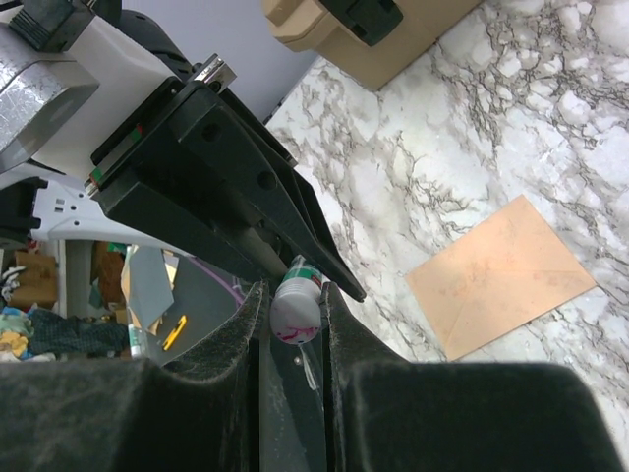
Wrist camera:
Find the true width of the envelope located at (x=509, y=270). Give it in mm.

About 112mm across.

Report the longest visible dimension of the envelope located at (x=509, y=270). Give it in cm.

About 16cm, I think.

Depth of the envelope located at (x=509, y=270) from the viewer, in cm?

The depth is 40cm.

